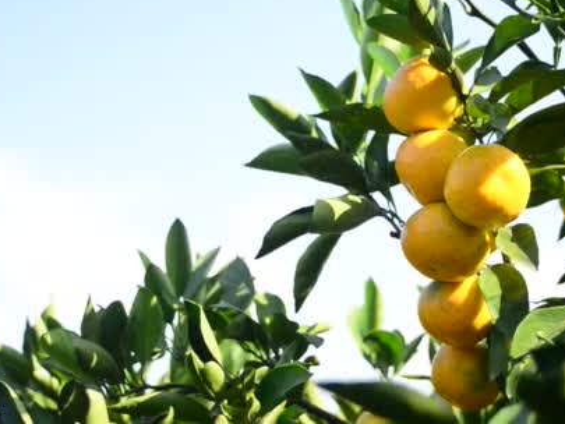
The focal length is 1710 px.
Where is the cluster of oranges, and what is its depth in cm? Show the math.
Location: (451, 222)
Edges: (426, 57), (473, 409)
Span in pixels = sqrt((473 - 426)^2 + (409 - 57)^2) = 355 px
Physical span: about 27.1 cm
Depth = focal length * physical span / span in pixels = 1710 * 27.1 / 355 = 130.5 cm
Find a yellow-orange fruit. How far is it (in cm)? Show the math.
Location: (442, 244)
Edges: (406, 226), (481, 262)
Span in pixels = sqrt((481 - 406)^2 + (262 - 226)^2) = 83 px
Physical span: about 6.4 cm
Depth = focal length * physical span / span in pixels = 1710 * 6.4 / 83 = 131.9 cm
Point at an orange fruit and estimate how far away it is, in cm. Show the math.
Location: (487, 186)
Edges: (445, 198), (529, 173)
Span in pixels = sqrt((529 - 445)^2 + (198 - 173)^2) = 88 px
Physical span: about 6.5 cm
Depth = focal length * physical span / span in pixels = 1710 * 6.5 / 88 = 126.3 cm
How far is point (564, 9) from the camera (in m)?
1.307
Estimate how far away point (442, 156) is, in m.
1.297
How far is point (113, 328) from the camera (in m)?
1.518
